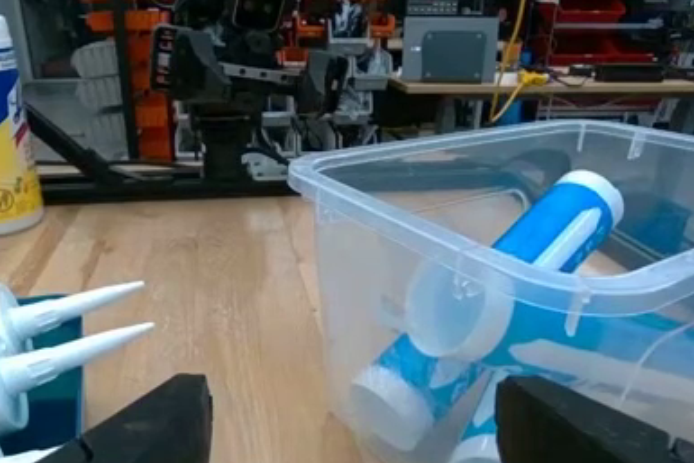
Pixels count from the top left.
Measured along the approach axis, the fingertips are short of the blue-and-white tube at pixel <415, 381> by 144 mm.
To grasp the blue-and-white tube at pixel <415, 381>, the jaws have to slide right.
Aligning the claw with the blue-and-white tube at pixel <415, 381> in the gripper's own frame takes 44 mm right and 80 mm down.
